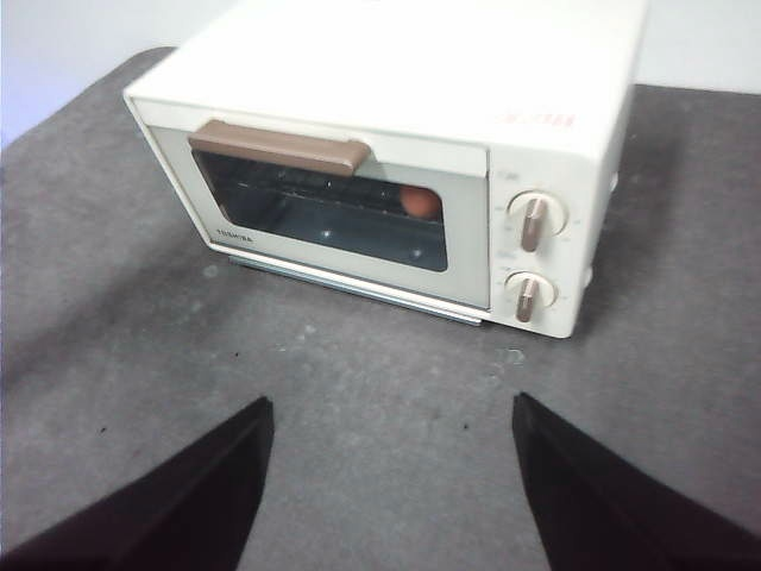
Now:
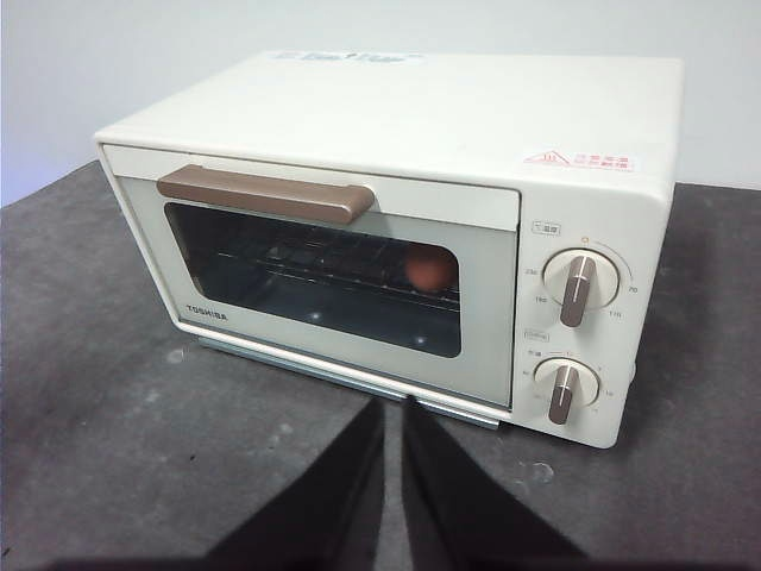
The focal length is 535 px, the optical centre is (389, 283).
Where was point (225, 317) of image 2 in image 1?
[250, 239]
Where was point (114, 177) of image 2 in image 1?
[146, 126]
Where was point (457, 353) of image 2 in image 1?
[445, 269]
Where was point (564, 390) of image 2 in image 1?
[526, 298]
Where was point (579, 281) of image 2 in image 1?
[532, 219]
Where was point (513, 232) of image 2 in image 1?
[483, 178]
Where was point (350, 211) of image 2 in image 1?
[351, 165]
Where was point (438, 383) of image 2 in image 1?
[431, 291]
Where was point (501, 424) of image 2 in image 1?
[482, 321]
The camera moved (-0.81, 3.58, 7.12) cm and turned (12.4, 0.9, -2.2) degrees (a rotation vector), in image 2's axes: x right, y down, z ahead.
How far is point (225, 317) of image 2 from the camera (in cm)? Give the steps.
Match in image 1: (250, 239)
Lens distortion: small
Corrected for the turn = (250, 239) rotated by (-12.4, -0.9, 2.2) degrees = (240, 350)
Disparity in y = 350 − 317 = 33 px
Pixels from centre = 350 − 283 = 67 px
Depth = (focal length × move down − pixels from centre × move ahead) ÷ disparity = (535 × 3.58 − 67 × 7.12) ÷ 33 = (1915.3 − 477.04) ÷ 33 = 1438.26 ÷ 33 = 43.6 cm
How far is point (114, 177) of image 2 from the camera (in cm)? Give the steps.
Match in image 1: (146, 126)
Lens distortion: small
Corrected for the turn = (146, 126) rotated by (-12.4, -0.9, 2.2) degrees = (150, 236)
Disparity in y = 236 − 177 = 59 px
Pixels from centre = 236 − 283 = -47 px
Depth = (focal length × move down − pixels from centre × move ahead) ÷ disparity = (535 × 3.58 − (-47) × 7.12) ÷ 59 = (1915.3 − (-334.64)) ÷ 59 = 2249.94 ÷ 59 = 38.1 cm
